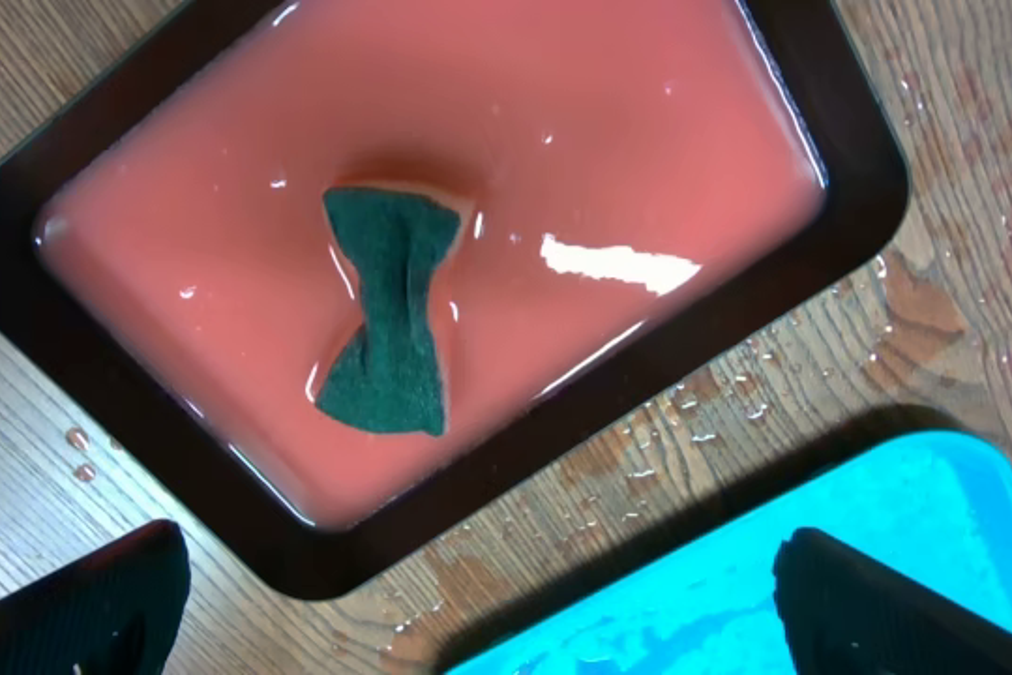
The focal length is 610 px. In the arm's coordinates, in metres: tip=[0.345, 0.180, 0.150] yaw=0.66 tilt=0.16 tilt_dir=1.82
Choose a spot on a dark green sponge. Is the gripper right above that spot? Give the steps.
Dark green sponge: pixel (396, 227)
Spot straight below the gripper: (457, 309)
Gap right in the picture ≈ -0.021 m
Gap up in the picture ≈ 0.034 m
Picture right, in the arm's axes = (cos(yaw), sin(yaw)) = (cos(0.66), sin(0.66)) = (0.790, 0.613)
Picture up, in the arm's axes = (-sin(yaw), cos(yaw)) = (-0.613, 0.790)
Move = gap right * picture right + gap up * picture up = -0.021 * (0.790, 0.613) + 0.034 * (-0.613, 0.790) = (-0.037, 0.014) m
Target = tip + move = (0.345, 0.180) + (-0.037, 0.014) = (0.308, 0.194) m
Length of the move = sqrt((-0.037)^2 + 0.014^2) = 0.040 m
Lined up (within 0.02 m)? 0.040 >= 0.02, so no
